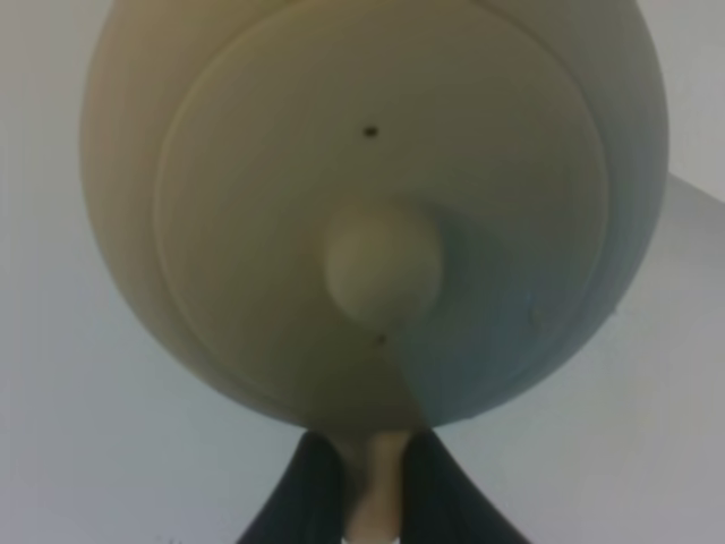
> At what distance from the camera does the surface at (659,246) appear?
10.3 in.
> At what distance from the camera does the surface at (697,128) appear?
8.7 in.
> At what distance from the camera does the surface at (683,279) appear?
10.5 in.
